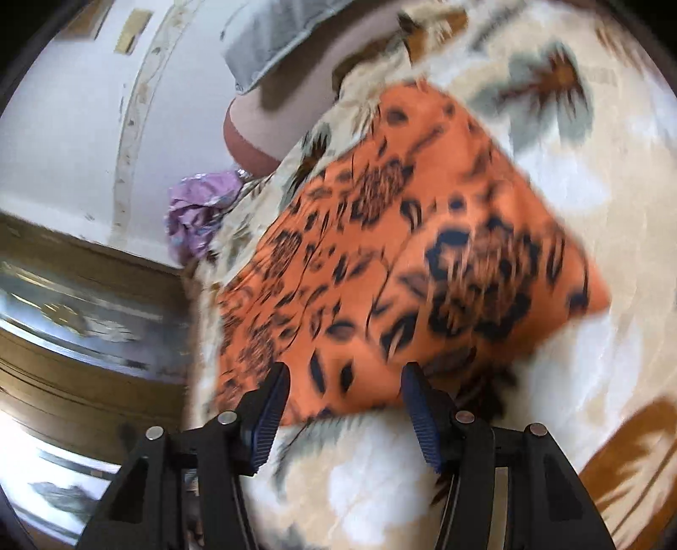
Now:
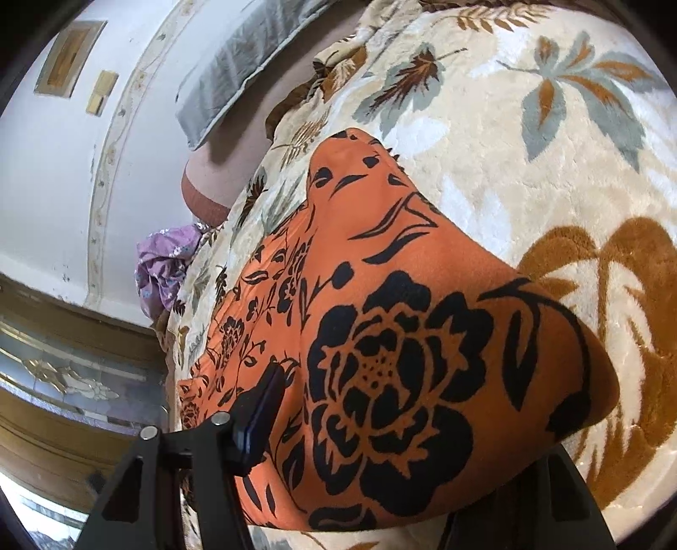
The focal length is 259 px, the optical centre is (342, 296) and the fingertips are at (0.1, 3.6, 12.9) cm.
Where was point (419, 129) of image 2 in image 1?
[571, 177]
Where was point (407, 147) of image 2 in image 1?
[553, 192]
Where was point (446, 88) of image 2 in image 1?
[601, 131]
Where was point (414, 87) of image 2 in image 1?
[554, 101]
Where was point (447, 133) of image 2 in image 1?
[607, 206]
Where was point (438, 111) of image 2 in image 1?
[596, 165]
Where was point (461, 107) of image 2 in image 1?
[625, 176]
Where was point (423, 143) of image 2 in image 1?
[574, 200]
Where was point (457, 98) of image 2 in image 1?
[618, 158]
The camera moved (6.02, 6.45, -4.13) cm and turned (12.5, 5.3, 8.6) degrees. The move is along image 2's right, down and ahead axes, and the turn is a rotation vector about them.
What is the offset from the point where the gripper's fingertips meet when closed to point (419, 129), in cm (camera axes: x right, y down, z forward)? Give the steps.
Match in image 1: (571, 177)
Lens distortion: too large to triangulate
Depth ≈ 17.2 cm
Right of the camera ≈ 6.2 cm
Down from the camera ≈ -13.6 cm
From the fingertips = (right, down, depth) − fingertips = (6.2, -13.6, 17.2) − (0.1, 3.6, 12.9) = (6.1, -17.2, 4.3) cm
Between the fingers? no
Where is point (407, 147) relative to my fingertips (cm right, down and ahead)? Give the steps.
Match in image 1: (553, 192)
Lens distortion: too large to triangulate
Depth ≈ 17.9 cm
Right of the camera ≈ 5.3 cm
Down from the camera ≈ -12.1 cm
From the fingertips = (right, down, depth) − fingertips = (5.3, -12.1, 17.9) − (0.1, 3.6, 12.9) = (5.2, -15.7, 5.0) cm
Between the fingers? no
